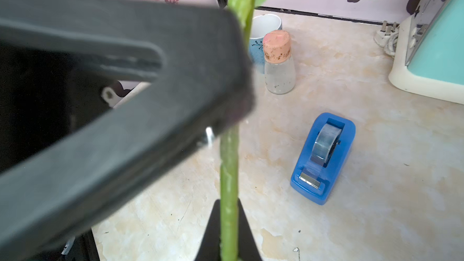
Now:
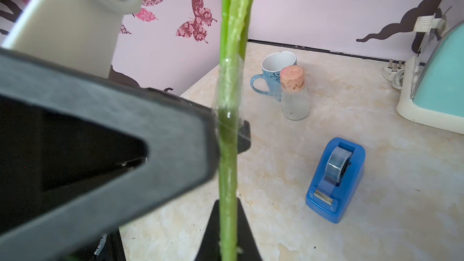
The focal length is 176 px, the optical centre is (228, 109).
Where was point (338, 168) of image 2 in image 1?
[327, 148]
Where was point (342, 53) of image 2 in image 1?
[331, 17]
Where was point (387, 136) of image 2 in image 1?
[377, 108]
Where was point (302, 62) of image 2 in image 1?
[287, 27]
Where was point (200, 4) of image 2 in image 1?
out of view
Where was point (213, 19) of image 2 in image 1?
out of view
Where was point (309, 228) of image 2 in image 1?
[294, 211]
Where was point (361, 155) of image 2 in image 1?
[351, 131]
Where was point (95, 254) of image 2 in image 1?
[63, 253]
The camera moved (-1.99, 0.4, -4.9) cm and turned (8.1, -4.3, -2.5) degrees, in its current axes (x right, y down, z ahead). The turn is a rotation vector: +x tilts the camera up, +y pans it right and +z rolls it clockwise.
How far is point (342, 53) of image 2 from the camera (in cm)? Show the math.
Same point in image 1: (331, 17)
Lens distortion: small, but non-square pixels can throw off triangulation
Depth by eye ≈ 54.9 cm
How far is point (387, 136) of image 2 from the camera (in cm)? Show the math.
Same point in image 1: (377, 108)
Lens distortion: small
Without the rotation = (377, 108) rotated by (-8.1, 4.3, 2.5) degrees = (403, 141)
Parallax in x = 403 − 387 = 16 px
Pixels from centre = 403 − 228 = 175 px
Depth = (focal length × move right − pixels from centre × move ahead) / parallax = (176 × (-1.99) − 175 × (-4.9)) / 16 = (-350.24 − (-857.5)) / 16 = 507.26 / 16 = 31.7 cm
